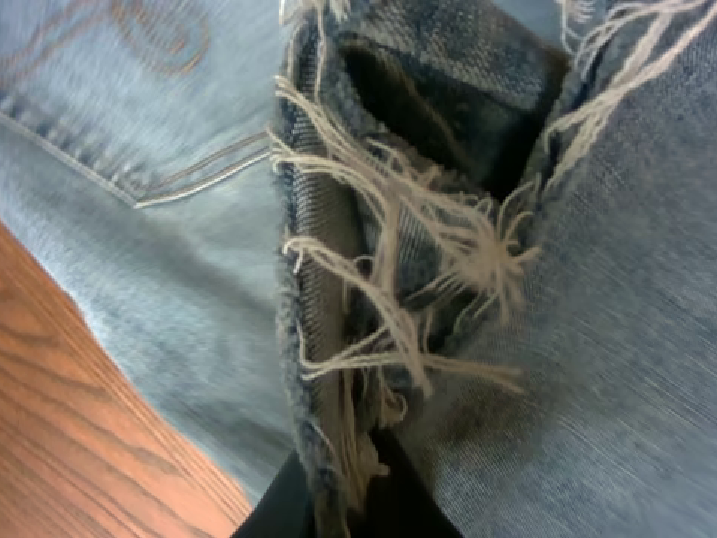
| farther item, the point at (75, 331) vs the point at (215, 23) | The point at (75, 331) |
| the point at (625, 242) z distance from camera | 13.8 cm |
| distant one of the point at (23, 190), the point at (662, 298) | The point at (23, 190) |
